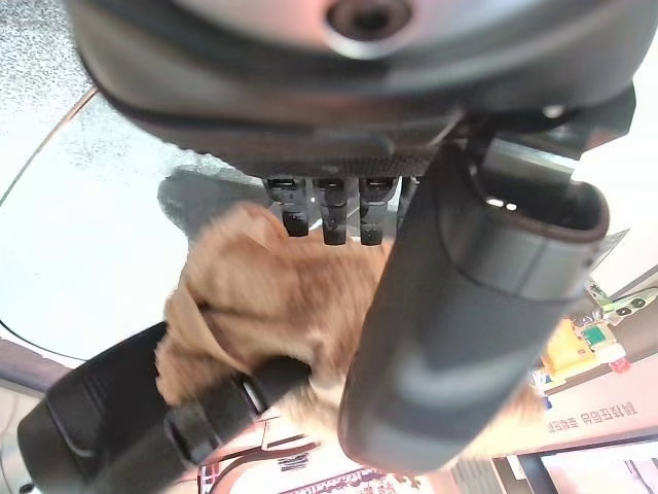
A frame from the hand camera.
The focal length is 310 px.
Compare the depth of the spot at pixel (351, 414) and the spot at pixel (248, 361). Which is farther? the spot at pixel (248, 361)
Could you estimate how far the spot at pixel (140, 43) is from the camera? Don't use digits. four centimetres
In three-dimensional space, how far apart are the spot at pixel (25, 432) and the spot at pixel (68, 418)? Don't use digits. two centimetres
Length of the straight line joining the spot at pixel (480, 302) and the spot at pixel (248, 361)? Don't use digits. fourteen centimetres
Along the viewing direction, how far away is the spot at pixel (25, 432)? Don't use digits. sixteen centimetres
